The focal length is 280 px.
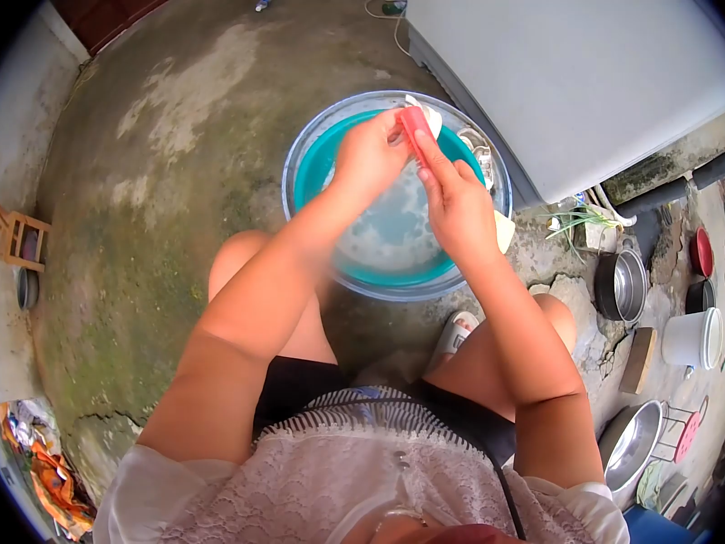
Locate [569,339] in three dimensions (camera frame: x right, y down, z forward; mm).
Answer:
(317, 106, 333)

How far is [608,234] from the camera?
78.5 centimetres

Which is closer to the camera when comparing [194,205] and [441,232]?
[441,232]

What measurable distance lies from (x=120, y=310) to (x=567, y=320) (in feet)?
4.35

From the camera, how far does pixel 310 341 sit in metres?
0.39

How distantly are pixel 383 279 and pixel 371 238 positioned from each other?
84 millimetres

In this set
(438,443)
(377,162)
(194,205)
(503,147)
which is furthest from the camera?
(194,205)

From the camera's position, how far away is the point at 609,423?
0.78 metres

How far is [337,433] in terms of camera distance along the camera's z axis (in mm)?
234

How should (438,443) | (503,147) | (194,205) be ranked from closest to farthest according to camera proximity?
(438,443), (503,147), (194,205)

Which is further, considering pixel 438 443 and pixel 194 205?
pixel 194 205

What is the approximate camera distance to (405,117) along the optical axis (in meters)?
0.28

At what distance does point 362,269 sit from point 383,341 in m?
0.31

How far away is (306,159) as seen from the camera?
18.75 inches

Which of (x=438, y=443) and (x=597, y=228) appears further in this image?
(x=597, y=228)

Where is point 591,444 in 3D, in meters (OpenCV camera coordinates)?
(0.251, 0.194, 0.183)

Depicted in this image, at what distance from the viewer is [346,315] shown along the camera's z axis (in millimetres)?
780

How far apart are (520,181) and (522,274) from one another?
1.010ft

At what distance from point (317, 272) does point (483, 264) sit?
181 mm

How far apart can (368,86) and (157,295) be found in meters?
1.09

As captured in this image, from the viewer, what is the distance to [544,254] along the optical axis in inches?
33.03

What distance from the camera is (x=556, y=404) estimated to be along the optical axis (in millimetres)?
254

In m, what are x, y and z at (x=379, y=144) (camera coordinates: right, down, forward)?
(0.017, -0.136, 0.277)
